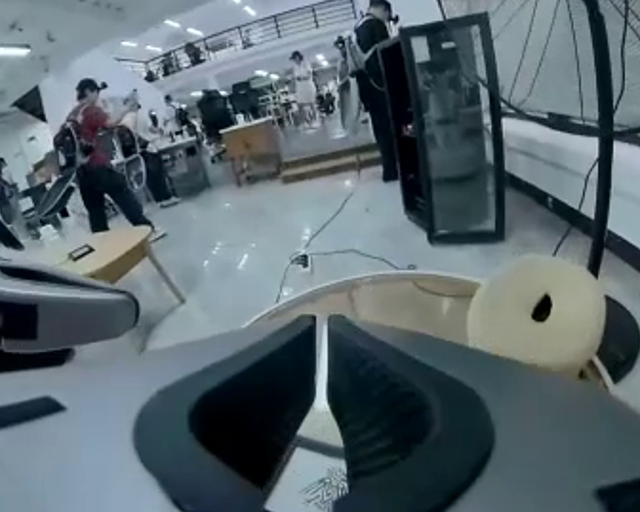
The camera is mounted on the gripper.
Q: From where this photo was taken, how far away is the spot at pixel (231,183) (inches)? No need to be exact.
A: It's about 148 in away.
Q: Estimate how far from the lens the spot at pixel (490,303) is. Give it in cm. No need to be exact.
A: Roughly 34 cm from the viewpoint.
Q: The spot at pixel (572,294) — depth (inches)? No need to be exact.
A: 12 in.
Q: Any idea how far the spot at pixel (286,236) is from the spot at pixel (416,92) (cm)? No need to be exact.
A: It's about 126 cm.
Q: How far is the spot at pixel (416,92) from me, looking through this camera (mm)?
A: I'd estimate 1056 mm.
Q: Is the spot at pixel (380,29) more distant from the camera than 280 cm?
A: nope
